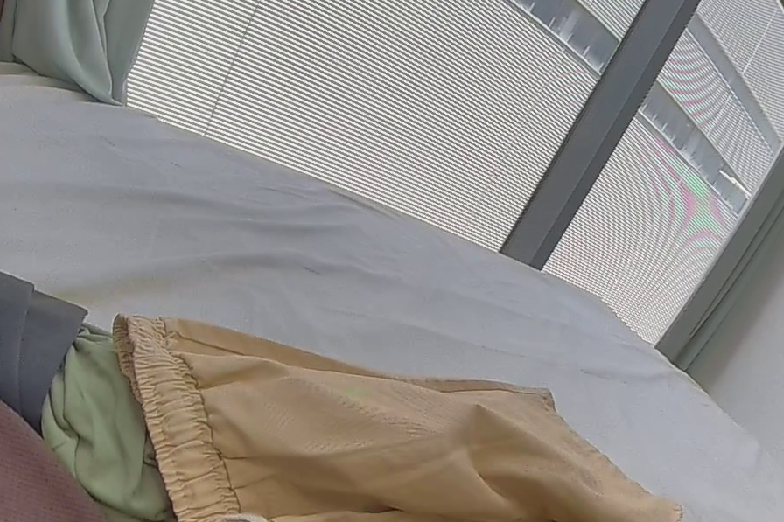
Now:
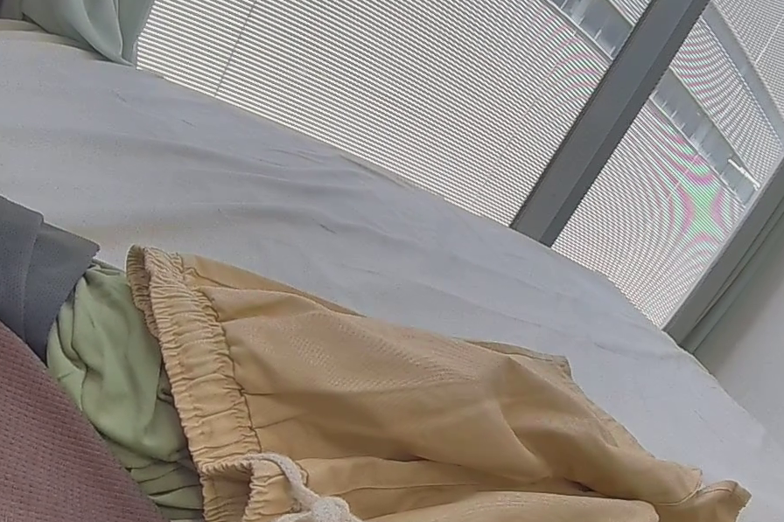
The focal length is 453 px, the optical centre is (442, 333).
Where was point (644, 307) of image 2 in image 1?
[639, 320]
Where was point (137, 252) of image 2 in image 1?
[122, 321]
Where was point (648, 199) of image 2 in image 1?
[637, 218]
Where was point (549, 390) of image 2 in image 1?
[520, 435]
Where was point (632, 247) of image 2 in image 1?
[622, 265]
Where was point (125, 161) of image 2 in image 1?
[113, 212]
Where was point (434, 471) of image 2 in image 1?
[407, 520]
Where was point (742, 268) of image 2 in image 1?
[734, 281]
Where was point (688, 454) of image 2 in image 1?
[674, 479]
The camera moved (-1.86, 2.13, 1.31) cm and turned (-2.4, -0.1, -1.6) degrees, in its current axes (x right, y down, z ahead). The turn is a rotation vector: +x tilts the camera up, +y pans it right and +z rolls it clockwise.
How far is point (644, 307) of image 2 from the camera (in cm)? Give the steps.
Same point in image 1: (639, 320)
Lens distortion: too large to triangulate
Depth by eye ~ 190.4 cm
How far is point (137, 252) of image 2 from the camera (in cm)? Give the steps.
Same point in image 1: (122, 321)
Lens distortion: too large to triangulate
Depth by eye ~ 21.0 cm
